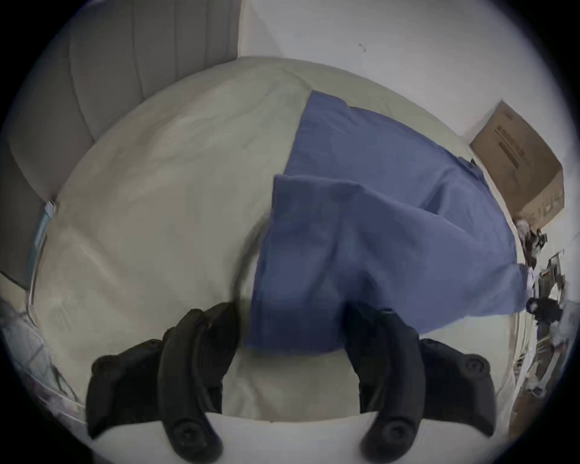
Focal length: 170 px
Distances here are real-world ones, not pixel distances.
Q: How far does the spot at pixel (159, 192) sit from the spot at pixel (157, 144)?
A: around 3 in
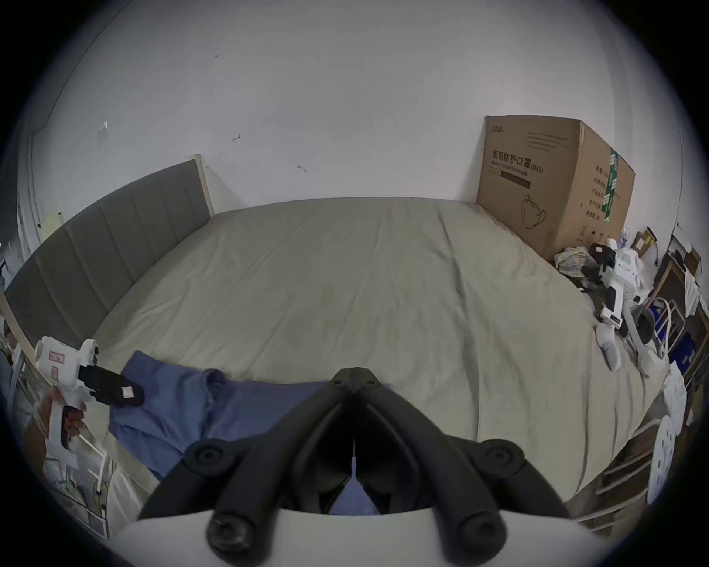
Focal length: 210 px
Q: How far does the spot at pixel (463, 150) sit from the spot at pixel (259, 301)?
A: around 44 in
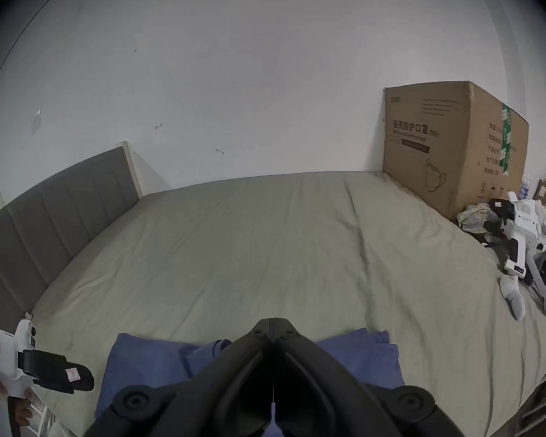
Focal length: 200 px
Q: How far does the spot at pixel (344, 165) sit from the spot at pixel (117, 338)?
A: around 47 in
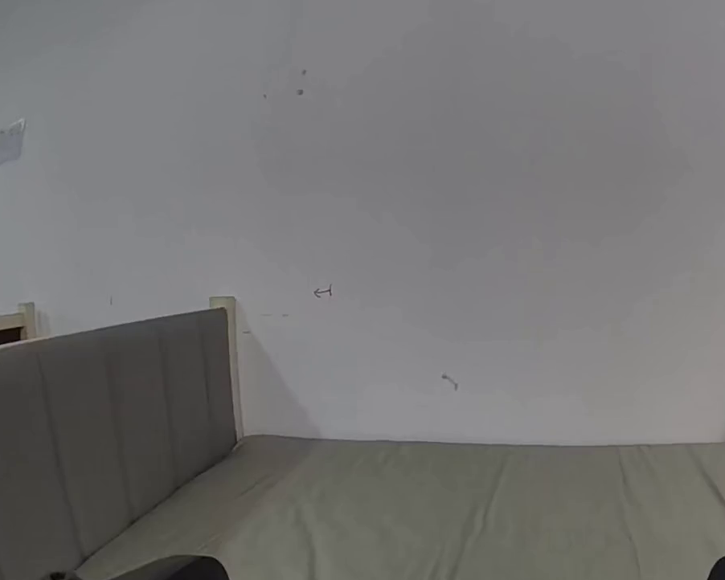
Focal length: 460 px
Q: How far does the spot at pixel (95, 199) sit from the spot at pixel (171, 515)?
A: around 42 in
